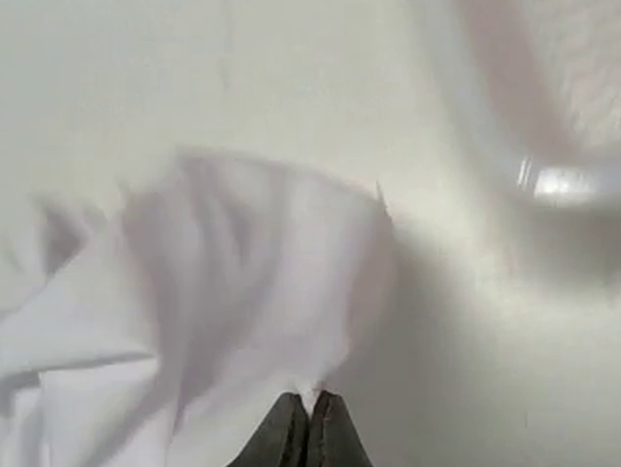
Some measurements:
1. how about the spot at x=196, y=34, is it farther than 0.8 metres from the camera
Write 1 for yes and 0 for no.
0
2. Give the depth of the spot at x=396, y=350 relative to the camera. Give it in m.
0.329 metres.
3. Can you tell how far the spot at x=402, y=228 is from the camera, in m?
0.338 metres.
